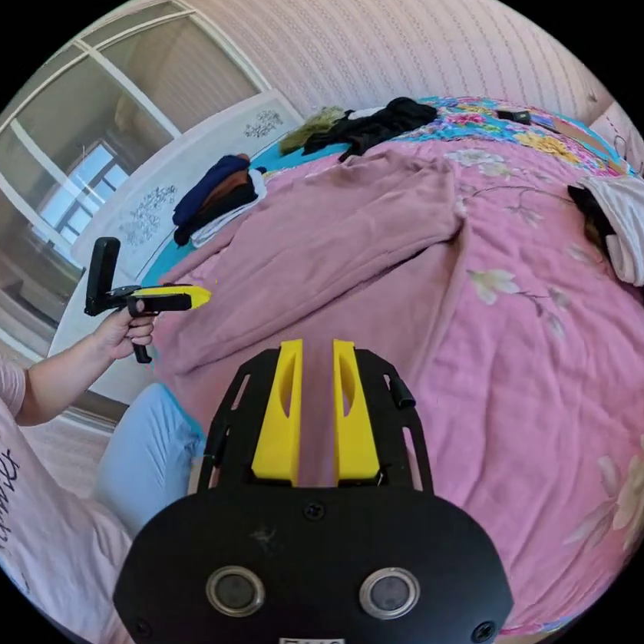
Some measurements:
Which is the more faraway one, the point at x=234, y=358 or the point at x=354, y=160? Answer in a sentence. My answer is the point at x=354, y=160.
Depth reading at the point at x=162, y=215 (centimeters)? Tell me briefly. Roughly 88.1cm.
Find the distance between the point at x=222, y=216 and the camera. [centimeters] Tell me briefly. About 58.5cm.
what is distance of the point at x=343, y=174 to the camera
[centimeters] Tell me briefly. Approximately 40.2cm.
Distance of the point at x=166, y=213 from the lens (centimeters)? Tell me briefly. Roughly 89.6cm.
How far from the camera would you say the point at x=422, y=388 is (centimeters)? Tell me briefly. 15.8cm from the camera.
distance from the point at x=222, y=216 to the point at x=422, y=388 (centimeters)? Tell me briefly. 68.9cm or so.
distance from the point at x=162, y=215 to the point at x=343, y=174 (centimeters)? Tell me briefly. Straight line: 103.7cm.
